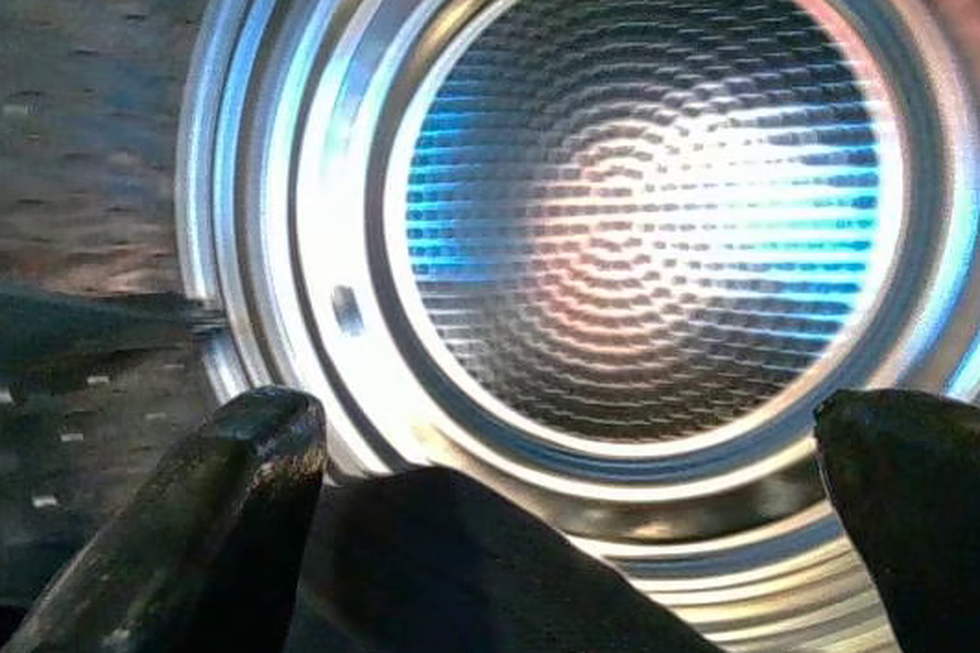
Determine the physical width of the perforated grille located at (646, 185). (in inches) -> 11.8in.
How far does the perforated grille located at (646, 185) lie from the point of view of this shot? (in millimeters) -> 458mm.
